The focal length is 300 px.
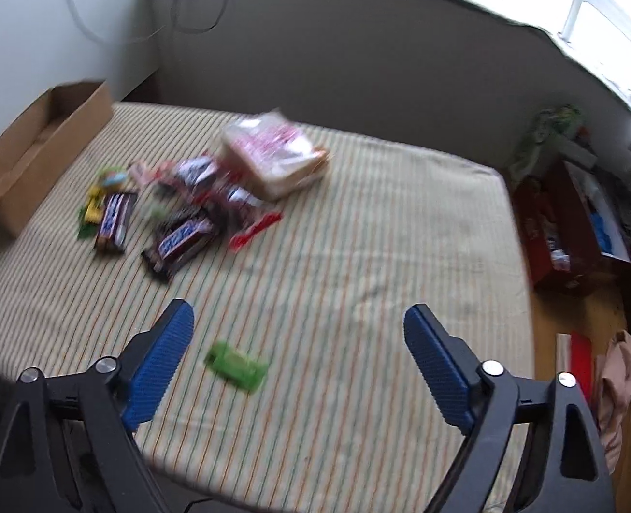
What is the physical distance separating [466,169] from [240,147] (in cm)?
29.5

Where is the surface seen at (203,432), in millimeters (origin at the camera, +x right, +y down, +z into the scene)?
(-84, 140, 191)

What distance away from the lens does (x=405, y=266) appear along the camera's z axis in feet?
0.930

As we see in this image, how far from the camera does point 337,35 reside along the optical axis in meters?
0.551

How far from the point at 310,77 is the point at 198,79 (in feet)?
1.112

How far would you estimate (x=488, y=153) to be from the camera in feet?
2.415

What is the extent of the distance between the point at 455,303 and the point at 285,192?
208mm

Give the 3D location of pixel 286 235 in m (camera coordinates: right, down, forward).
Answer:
(-0.028, -0.020, 0.287)

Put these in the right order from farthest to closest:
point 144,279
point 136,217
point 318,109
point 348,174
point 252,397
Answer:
point 318,109
point 348,174
point 136,217
point 144,279
point 252,397

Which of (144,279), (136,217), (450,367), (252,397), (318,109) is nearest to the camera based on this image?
(450,367)

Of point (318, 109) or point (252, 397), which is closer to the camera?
point (252, 397)

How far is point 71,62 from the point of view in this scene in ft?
1.199

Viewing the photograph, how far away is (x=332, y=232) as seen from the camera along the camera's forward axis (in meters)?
0.294

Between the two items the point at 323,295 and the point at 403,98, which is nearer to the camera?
the point at 323,295

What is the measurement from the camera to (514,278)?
0.294m

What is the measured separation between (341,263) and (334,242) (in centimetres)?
2.3

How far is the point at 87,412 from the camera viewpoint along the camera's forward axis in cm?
4.6

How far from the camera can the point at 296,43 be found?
58.6 cm

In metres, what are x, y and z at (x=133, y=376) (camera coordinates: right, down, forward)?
(-0.046, 0.032, 0.062)

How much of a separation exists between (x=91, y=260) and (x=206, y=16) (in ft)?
2.230

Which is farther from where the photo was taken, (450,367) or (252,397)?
(252,397)

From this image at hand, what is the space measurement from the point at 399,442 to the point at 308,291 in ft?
0.514

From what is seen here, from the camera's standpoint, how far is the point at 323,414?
212 millimetres
